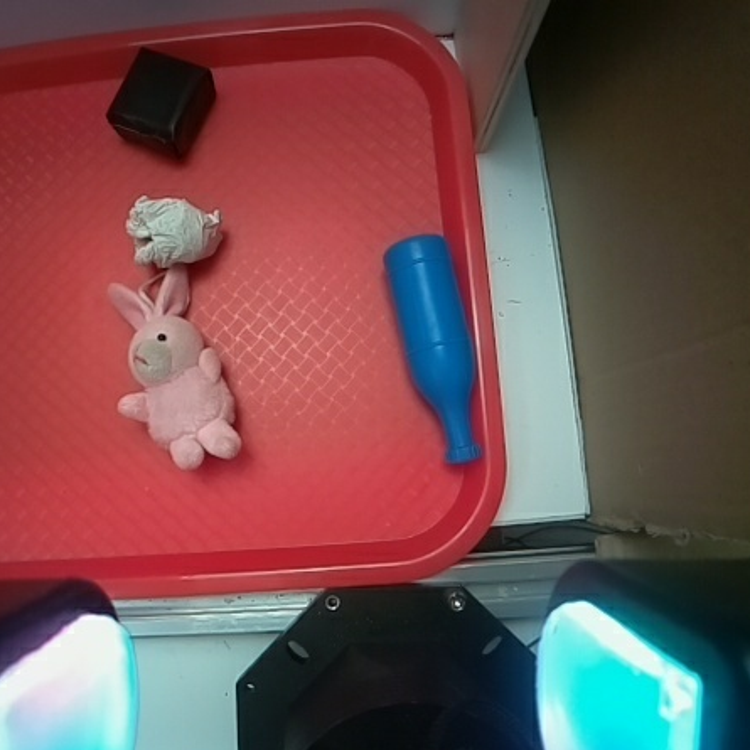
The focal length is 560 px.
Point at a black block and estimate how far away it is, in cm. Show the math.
Location: (162, 103)
Opposite edges: (141, 144), (183, 61)
Size in pixels = sqrt((183 - 141)^2 + (144 - 61)^2) = 93 px
Physical size: about 4.9 cm
Depth = focal length * physical size / size in pixels = 560 * 4.9 / 93 = 29.5 cm
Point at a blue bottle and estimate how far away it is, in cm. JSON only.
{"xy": [433, 339], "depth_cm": 25.7}
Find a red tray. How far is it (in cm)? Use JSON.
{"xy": [469, 489], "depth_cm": 27.0}
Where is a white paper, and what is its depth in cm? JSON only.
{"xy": [172, 228], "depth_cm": 26.0}
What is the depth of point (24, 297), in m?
0.292
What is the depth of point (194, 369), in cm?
25.7
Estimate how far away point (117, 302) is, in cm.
27.8
